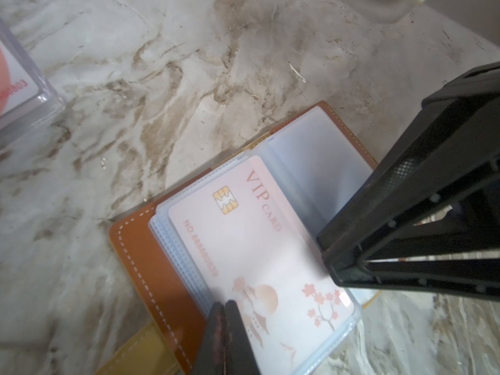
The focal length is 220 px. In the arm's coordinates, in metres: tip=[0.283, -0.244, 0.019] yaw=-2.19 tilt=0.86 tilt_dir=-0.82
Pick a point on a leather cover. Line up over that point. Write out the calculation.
Leather cover: pixel (180, 321)
Going straight down, the gripper lands at: (216, 315)
Error right in the image: about -0.017 m
Error up in the image: about -0.001 m
Image right, in the arm's axes = (cos(yaw), sin(yaw)) = (cos(-2.19), sin(-2.19)) = (-0.580, -0.814)
Image up, in the arm's axes = (-sin(yaw), cos(yaw)) = (0.814, -0.580)
Move = error right * image right + error up * image up = -0.017 * (-0.580, -0.814) + (-0.001) * (0.814, -0.580) = (0.009, 0.014) m
Goal = tip + move = (0.283, -0.244) + (0.009, 0.014) = (0.292, -0.230) m
Length of the move = sqrt(0.009^2 + 0.014^2) = 0.017 m
Lined up before moving (within 0.02 m)? 0.017 < 0.02, so yes
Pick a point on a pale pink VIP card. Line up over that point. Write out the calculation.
Pale pink VIP card: pixel (249, 243)
Going straight down, the gripper lands at: (216, 315)
Error right in the image: about 0.014 m
Error up in the image: about 0.029 m
Image right, in the arm's axes = (cos(yaw), sin(yaw)) = (cos(-2.19), sin(-2.19)) = (-0.580, -0.814)
Image up, in the arm's axes = (-sin(yaw), cos(yaw)) = (0.814, -0.580)
Move = error right * image right + error up * image up = 0.014 * (-0.580, -0.814) + 0.029 * (0.814, -0.580) = (0.015, -0.028) m
Goal = tip + move = (0.283, -0.244) + (0.015, -0.028) = (0.298, -0.272) m
Length of the move = sqrt(0.015^2 + (-0.028)^2) = 0.032 m
Lined up before moving (within 0.02 m)? 0.032 >= 0.02, so no
